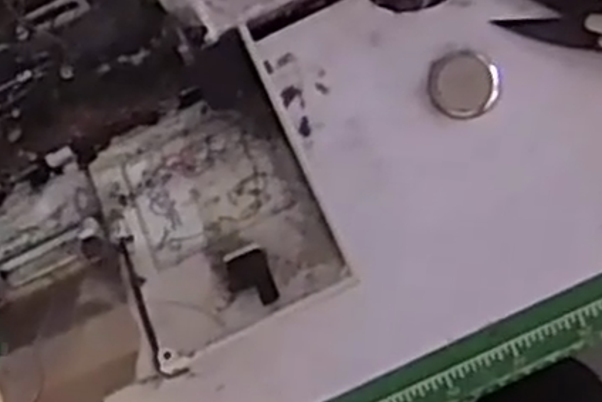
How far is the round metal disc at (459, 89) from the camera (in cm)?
35.7
